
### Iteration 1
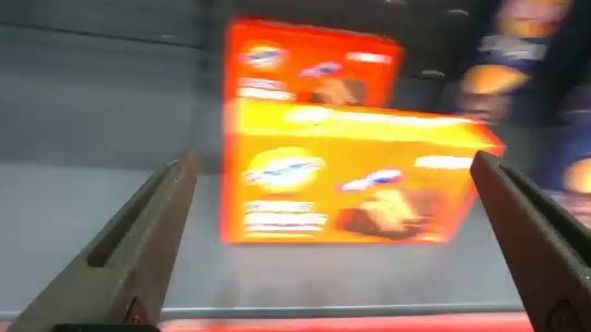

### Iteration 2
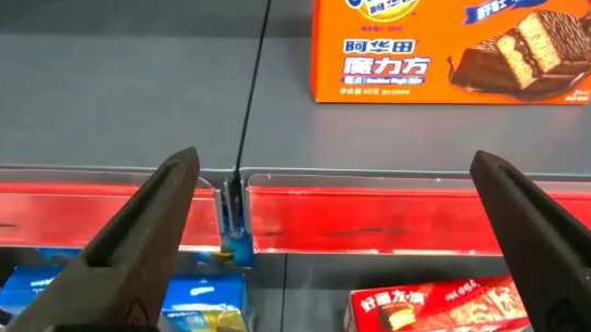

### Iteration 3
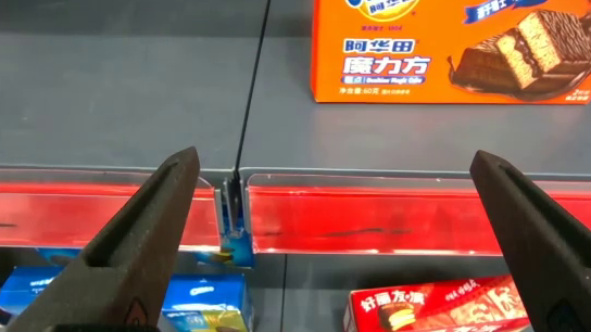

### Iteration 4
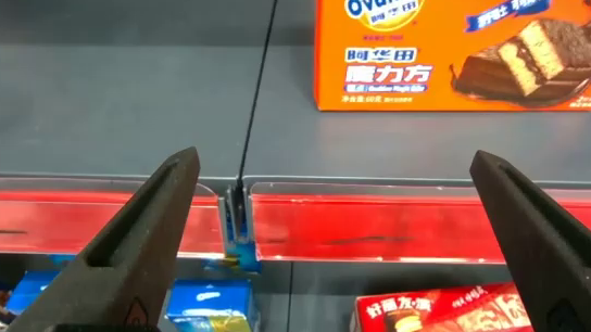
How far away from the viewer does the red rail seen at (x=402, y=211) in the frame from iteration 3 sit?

I'd estimate 20.0 cm.

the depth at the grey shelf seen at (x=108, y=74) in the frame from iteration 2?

It's about 25.9 cm away.

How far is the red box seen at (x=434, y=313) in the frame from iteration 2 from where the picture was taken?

Around 45.1 cm.

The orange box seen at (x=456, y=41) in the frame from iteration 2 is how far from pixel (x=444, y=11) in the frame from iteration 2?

~2.1 cm

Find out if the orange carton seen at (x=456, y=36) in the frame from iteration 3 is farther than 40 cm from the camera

no

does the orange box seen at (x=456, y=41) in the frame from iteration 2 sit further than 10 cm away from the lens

yes

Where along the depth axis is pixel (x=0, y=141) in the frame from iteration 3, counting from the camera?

Roughly 22.0 cm from the viewpoint.

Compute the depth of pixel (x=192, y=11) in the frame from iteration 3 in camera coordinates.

Close to 30.9 cm.

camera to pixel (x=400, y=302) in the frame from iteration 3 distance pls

The depth is 46.2 cm.

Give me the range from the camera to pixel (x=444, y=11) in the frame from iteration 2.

Close to 18.6 cm.

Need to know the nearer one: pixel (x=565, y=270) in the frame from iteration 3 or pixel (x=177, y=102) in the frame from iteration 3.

pixel (x=565, y=270) in the frame from iteration 3

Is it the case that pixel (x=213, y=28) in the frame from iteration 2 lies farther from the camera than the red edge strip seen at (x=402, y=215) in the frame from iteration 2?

yes

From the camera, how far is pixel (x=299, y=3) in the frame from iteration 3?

It's 31.6 cm away.

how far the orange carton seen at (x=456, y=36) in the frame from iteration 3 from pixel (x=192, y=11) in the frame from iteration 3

About 22.0 cm apart.

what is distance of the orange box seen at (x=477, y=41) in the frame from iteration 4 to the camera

The depth is 19.5 cm.

